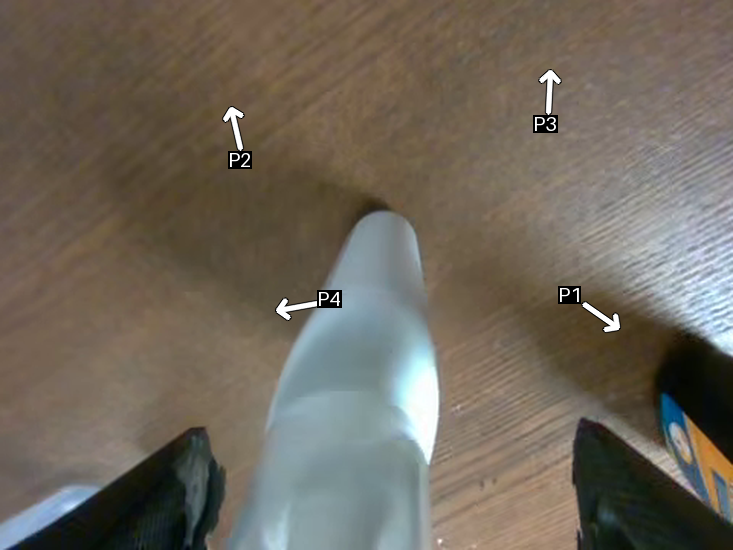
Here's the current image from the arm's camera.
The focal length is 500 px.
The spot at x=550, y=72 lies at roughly 15.7 centimeters from the camera.
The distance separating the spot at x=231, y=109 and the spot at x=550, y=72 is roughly 10.6 centimeters.
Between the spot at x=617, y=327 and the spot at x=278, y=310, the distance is 12.6 centimeters.
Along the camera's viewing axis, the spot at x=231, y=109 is 16.8 centimeters out.
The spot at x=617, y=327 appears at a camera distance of 18.1 centimeters.
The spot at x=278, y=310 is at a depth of 18.9 centimeters.
